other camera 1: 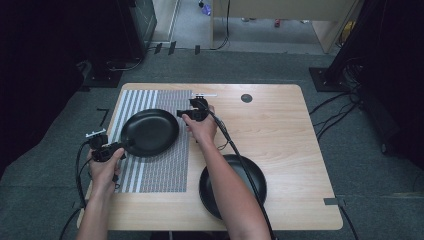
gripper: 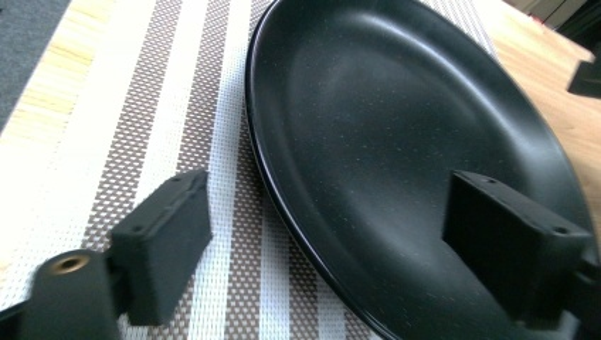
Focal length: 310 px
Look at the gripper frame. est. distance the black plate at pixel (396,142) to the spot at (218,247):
110mm
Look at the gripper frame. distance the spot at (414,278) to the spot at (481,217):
46mm
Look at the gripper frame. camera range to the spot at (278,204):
96mm
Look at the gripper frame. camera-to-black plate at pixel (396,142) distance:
170mm
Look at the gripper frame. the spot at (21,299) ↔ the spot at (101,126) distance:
57mm
